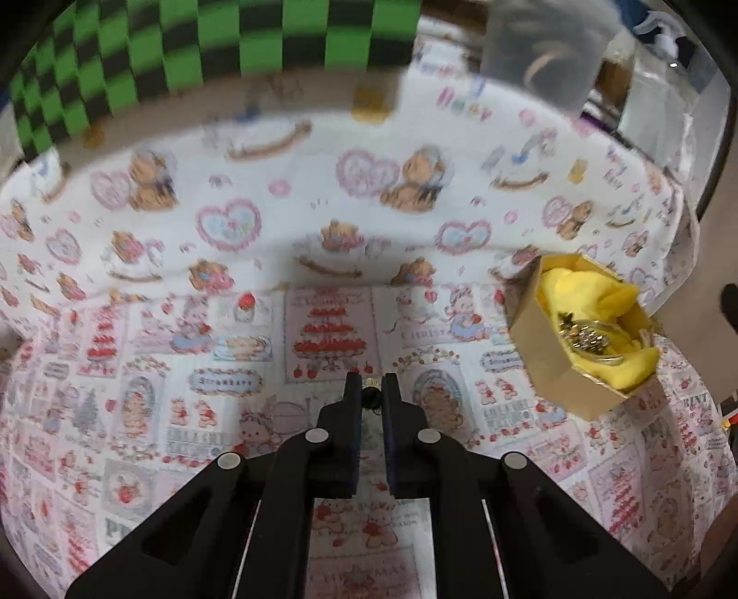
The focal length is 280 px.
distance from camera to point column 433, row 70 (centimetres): 8.4
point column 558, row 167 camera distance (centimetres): 12.2
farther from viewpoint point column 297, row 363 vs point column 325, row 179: point column 297, row 363
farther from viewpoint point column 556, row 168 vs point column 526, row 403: point column 526, row 403
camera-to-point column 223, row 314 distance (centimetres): 15.7
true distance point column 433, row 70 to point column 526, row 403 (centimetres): 18.4
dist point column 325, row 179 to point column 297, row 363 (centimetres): 9.6
